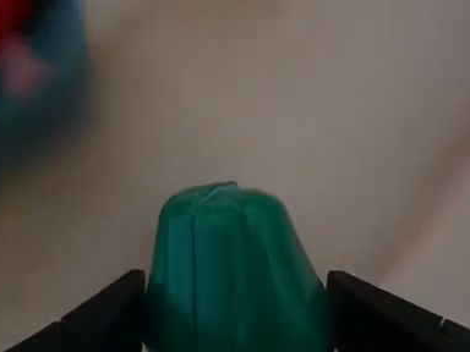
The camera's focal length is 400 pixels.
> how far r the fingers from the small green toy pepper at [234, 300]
1.0 inches
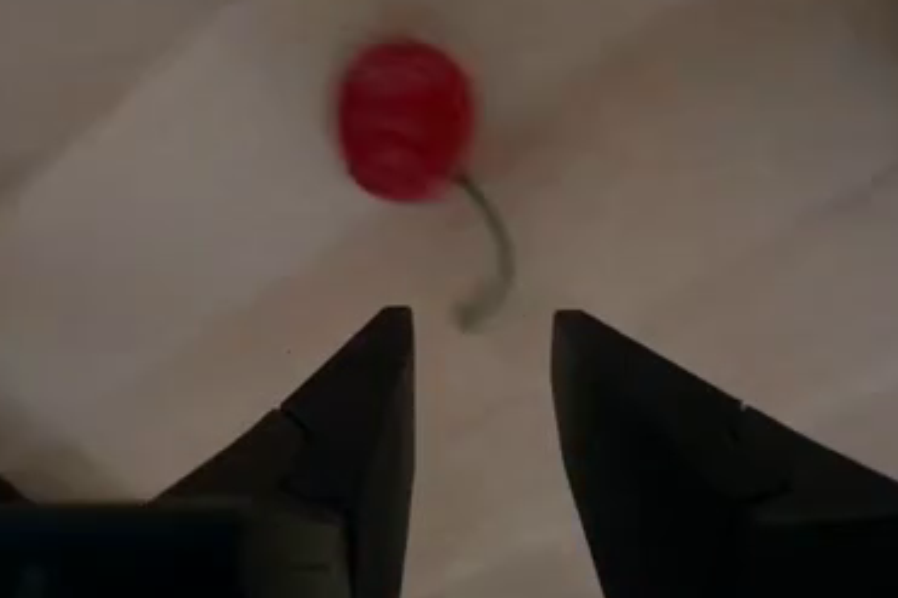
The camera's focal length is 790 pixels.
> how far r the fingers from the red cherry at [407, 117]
1.6 inches
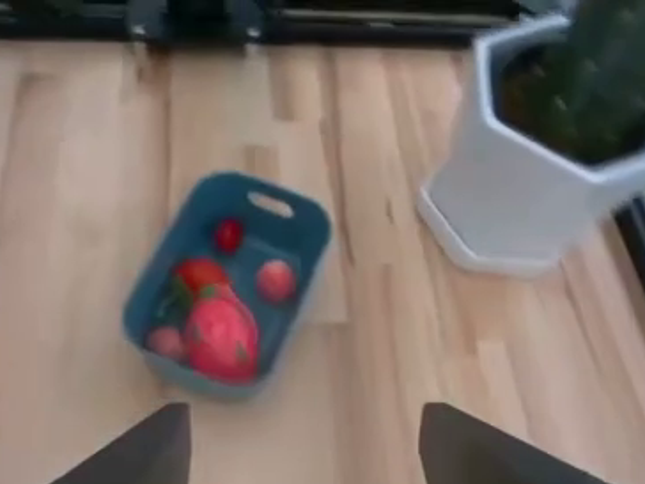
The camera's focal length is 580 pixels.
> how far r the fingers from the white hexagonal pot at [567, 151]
13.5 inches
